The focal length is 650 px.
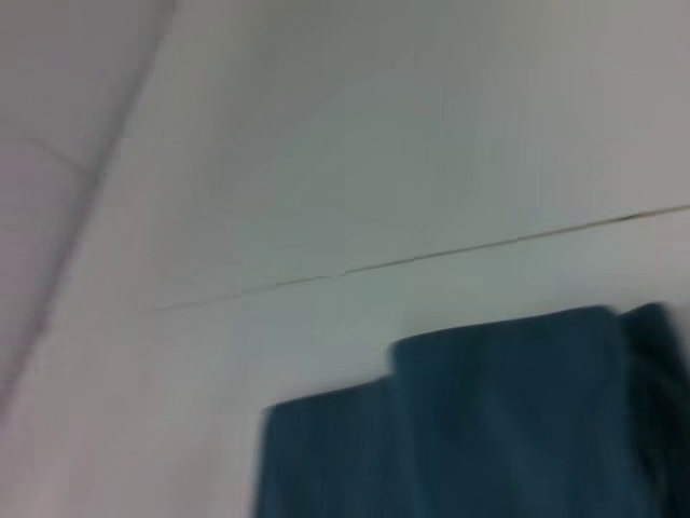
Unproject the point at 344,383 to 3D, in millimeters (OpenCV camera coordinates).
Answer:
(-5, 77, 415)

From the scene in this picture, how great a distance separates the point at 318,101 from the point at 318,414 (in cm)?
31.9

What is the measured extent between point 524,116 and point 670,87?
8.9 centimetres

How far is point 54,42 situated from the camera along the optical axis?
0.871 meters

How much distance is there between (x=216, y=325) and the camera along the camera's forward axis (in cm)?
53.1

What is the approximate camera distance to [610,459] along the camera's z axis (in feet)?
0.910

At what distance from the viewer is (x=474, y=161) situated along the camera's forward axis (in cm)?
43.9

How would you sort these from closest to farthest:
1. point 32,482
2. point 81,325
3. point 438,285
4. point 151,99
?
point 438,285, point 32,482, point 81,325, point 151,99

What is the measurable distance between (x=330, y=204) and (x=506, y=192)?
0.511 ft

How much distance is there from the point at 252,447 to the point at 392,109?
27.9 cm

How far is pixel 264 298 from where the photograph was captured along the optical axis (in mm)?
509

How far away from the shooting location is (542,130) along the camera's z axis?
41.6 centimetres

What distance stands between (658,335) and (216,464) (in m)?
0.297

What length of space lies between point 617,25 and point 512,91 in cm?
7.4

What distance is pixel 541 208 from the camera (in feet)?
1.264

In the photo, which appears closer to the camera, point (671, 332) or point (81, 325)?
point (671, 332)

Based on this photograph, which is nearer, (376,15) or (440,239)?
(440,239)

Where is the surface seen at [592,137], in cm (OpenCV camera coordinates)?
(14.2, -7.4, 38.9)

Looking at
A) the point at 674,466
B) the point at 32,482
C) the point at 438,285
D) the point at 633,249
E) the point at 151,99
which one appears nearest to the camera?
the point at 674,466

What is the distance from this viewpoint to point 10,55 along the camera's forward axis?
826 mm

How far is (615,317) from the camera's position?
31.7cm

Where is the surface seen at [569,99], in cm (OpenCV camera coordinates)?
(13.7, -10.2, 41.5)

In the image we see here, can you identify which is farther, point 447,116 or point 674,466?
point 447,116
